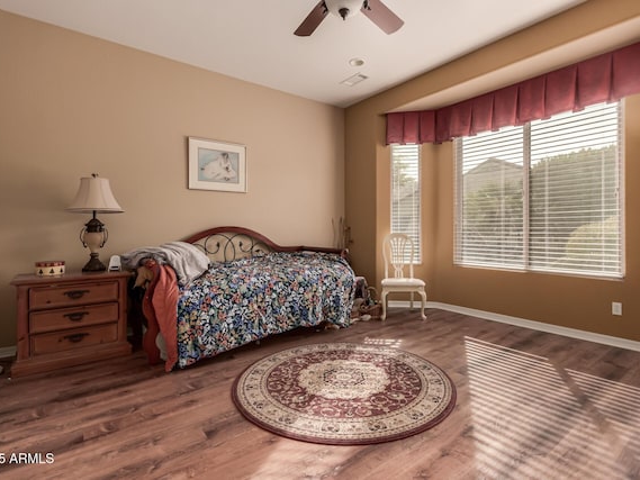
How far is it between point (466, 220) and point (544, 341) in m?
1.53

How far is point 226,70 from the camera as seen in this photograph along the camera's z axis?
136 inches

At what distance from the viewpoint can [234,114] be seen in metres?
3.62

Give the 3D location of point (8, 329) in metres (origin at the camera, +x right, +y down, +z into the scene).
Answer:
(-2.36, 0.68, 2.61)

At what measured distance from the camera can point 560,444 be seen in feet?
4.70

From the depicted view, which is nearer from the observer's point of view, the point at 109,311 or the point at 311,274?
the point at 109,311

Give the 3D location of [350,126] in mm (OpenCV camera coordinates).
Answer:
(416, -1525, 4396)

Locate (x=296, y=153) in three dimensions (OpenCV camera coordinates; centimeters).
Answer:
(-28, -108, 409)

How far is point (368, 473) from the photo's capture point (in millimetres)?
1291

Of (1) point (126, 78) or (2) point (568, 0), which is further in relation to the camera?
(1) point (126, 78)

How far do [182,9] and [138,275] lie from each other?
200 centimetres

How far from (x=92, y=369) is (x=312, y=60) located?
3.14 meters

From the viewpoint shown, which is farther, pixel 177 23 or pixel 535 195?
pixel 535 195

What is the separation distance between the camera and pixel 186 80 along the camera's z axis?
10.9 ft

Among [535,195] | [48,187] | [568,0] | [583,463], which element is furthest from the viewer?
[535,195]

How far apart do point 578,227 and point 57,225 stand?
14.7 ft

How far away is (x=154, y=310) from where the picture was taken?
2.30 meters

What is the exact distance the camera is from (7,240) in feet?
8.49

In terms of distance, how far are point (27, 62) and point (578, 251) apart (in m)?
4.86

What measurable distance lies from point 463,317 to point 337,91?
3.00m

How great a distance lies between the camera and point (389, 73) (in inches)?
136

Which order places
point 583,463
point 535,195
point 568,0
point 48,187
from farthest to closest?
point 535,195
point 48,187
point 568,0
point 583,463

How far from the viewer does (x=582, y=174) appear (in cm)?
288
